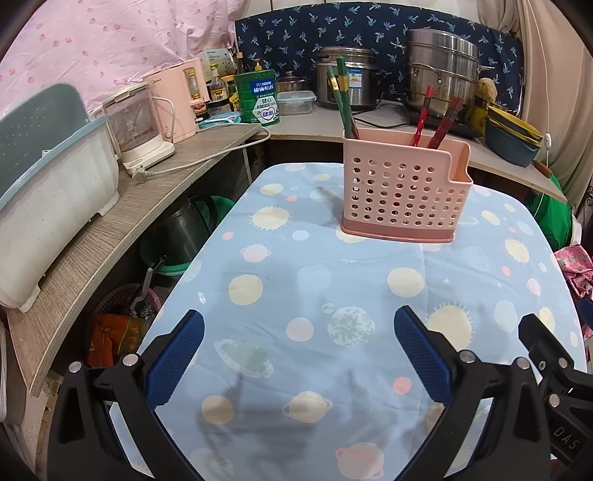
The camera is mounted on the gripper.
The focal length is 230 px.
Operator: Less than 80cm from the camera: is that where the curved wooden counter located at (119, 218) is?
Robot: yes
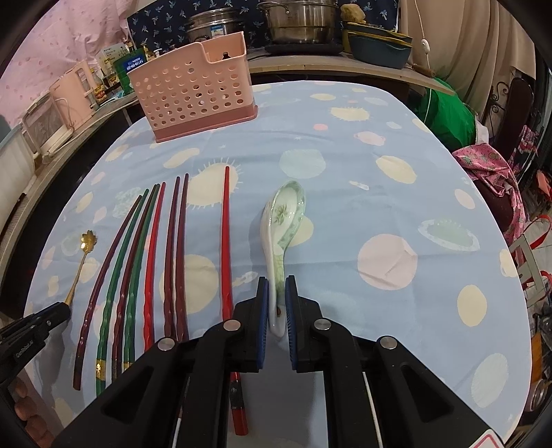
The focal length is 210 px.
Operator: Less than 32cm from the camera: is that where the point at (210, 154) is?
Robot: yes
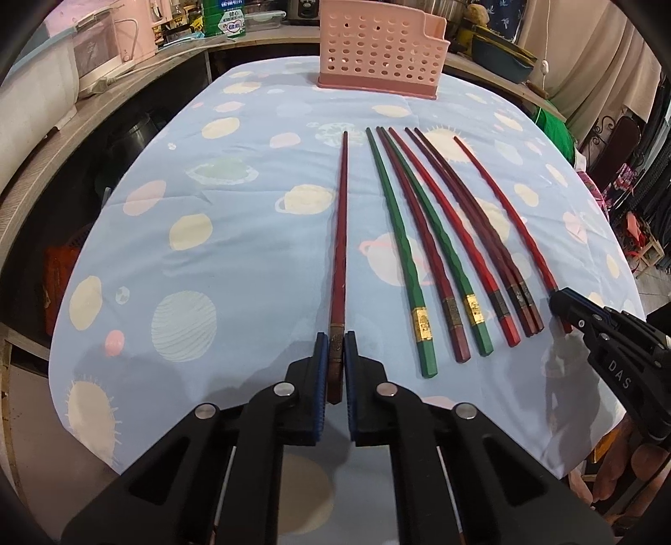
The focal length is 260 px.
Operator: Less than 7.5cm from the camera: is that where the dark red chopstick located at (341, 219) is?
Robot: no
